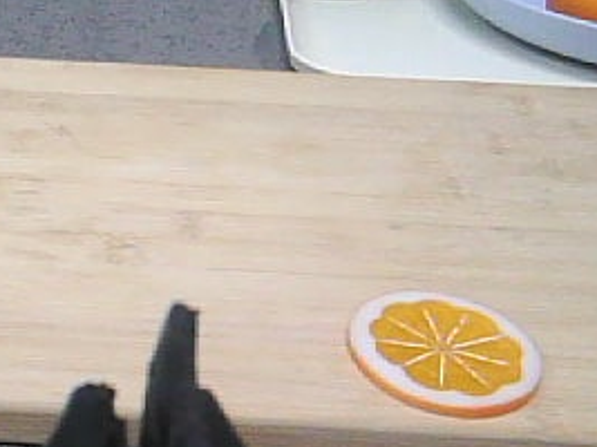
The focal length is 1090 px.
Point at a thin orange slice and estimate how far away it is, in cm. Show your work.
Location: (437, 349)
Edges: (349, 326), (540, 381)
Apparent size = sqrt((540 - 349)**2 + (381 - 326)**2) = 199 px
True size ~ 5.8 cm
Distance from the camera = focal length * true size / apparent size = 1090 * 5.8 / 199 = 31.8 cm
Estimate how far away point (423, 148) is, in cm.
45.9
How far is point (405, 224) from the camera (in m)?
0.408
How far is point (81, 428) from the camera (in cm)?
10.9
